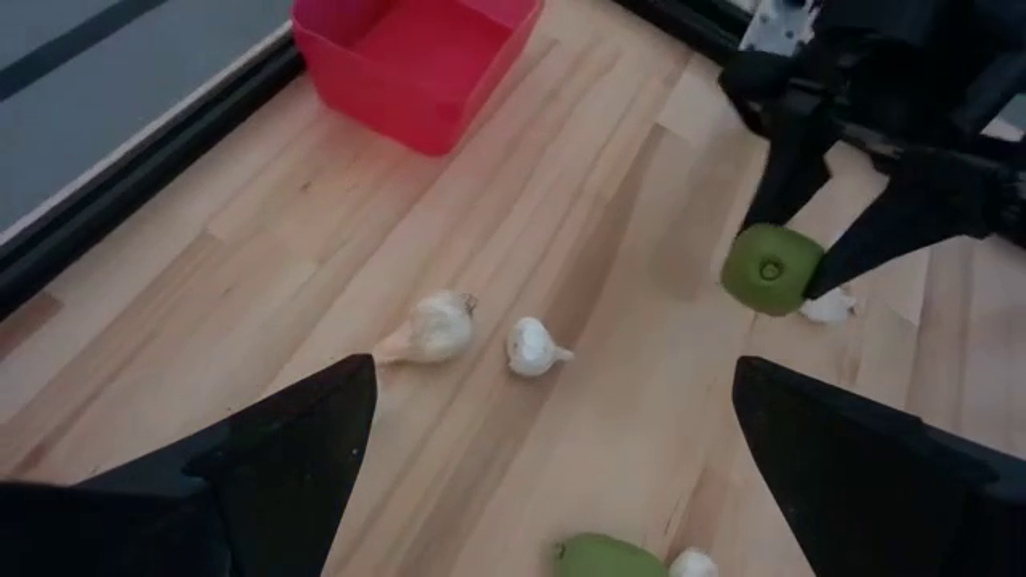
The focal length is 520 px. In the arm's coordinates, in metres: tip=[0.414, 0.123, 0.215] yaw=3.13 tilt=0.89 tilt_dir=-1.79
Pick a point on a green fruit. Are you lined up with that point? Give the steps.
Green fruit: pixel (775, 257)
Where the gripper would land if lowered vertically: (444, 508)
Offset right in the picture ≈ 0.129 m
Offset up in the picture ≈ 0.096 m
Picture right, in the arm's axes = (cos(yaw), sin(yaw)) = (cos(3.13), sin(3.13)) = (-1.000, 0.012)
Picture up, in the arm's axes = (-sin(yaw), cos(yaw)) = (-0.012, -1.000)
Move = offset right * picture right + offset up * picture up = 0.129 * (-1.000, 0.012) + 0.096 * (-0.012, -1.000) = (-0.130, -0.094) m
New position = tip + move = (0.414, 0.123) + (-0.130, -0.094) = (0.284, 0.029) m
Length of the move = sqrt((-0.130)^2 + (-0.094)^2) = 0.160 m
Lined up (within 0.02 m)? 0.160 >= 0.02, so no
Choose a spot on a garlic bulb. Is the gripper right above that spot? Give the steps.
Garlic bulb: pixel (533, 351)
Where the gripper would land if lowered vertically: (444, 508)
Offset right in the picture ≈ 0.043 m
Offset up in the picture ≈ 0.085 m
Picture right, in the arm's axes = (cos(yaw), sin(yaw)) = (cos(3.13), sin(3.13)) = (-1.000, 0.012)
Picture up, in the arm's axes = (-sin(yaw), cos(yaw)) = (-0.012, -1.000)
Move = offset right * picture right + offset up * picture up = 0.043 * (-1.000, 0.012) + 0.085 * (-0.012, -1.000) = (-0.044, -0.084) m
New position = tip + move = (0.414, 0.123) + (-0.044, -0.084) = (0.370, 0.039) m
Length of the move = sqrt((-0.044)^2 + (-0.084)^2) = 0.095 m
Lined up (within 0.02 m)? 0.095 >= 0.02, so no
